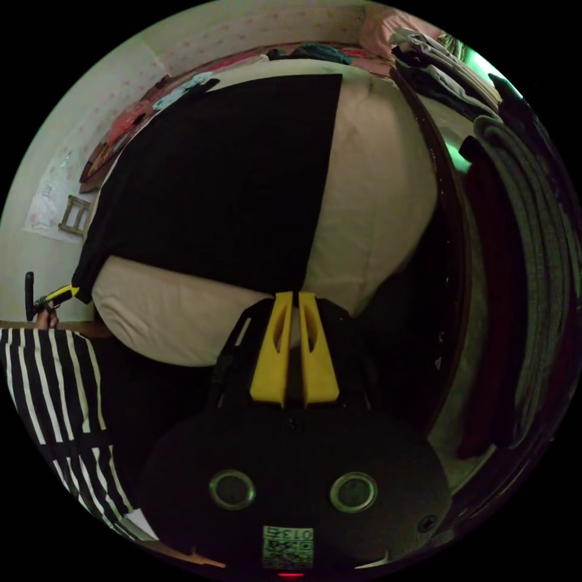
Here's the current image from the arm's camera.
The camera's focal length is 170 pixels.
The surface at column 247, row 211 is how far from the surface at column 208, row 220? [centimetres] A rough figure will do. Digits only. 5
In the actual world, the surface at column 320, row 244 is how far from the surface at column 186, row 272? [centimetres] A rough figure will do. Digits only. 18
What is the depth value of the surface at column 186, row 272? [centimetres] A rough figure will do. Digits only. 20
